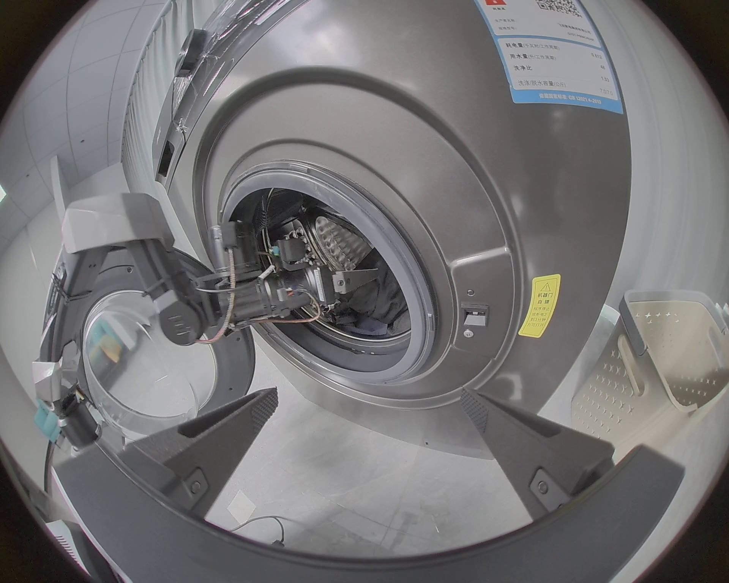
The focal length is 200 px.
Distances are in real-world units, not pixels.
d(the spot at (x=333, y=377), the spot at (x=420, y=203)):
35.2 cm.
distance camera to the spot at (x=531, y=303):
11.0 cm.
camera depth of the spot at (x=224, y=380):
33.1 cm.
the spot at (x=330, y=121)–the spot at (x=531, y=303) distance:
18.4 cm.
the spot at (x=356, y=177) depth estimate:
12.6 cm.
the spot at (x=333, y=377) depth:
36.9 cm.
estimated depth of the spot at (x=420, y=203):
11.7 cm.
